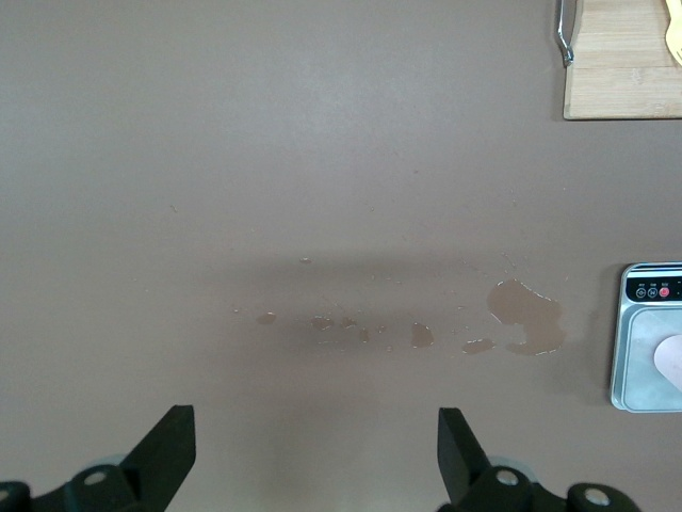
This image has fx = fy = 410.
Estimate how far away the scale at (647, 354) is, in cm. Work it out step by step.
Real size: about 19.6 cm
Edges: (646, 264), (646, 412)
Size in pixels = 412 - 264 = 148 px
Depth = focal length * real size / size in pixels = 410 * 19.6 / 148 = 54.3 cm
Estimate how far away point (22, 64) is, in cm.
49.2
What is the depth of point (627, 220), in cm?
51.9
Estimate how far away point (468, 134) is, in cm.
50.1
